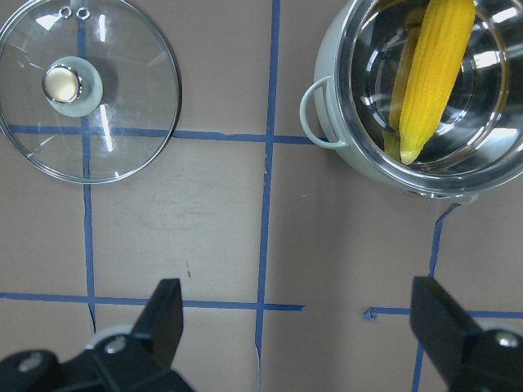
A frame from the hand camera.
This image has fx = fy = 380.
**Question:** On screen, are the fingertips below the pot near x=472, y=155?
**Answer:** Yes.

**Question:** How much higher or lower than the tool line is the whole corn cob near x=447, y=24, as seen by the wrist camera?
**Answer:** 162 millimeters up.

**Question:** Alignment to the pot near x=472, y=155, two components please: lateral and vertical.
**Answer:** 211 millimeters right, 26 millimeters up.

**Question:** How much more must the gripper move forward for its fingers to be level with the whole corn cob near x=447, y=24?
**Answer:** About 275 millimeters.

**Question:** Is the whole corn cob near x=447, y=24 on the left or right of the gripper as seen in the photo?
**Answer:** Right.

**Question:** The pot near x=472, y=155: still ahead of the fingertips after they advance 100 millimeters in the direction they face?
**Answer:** Yes.

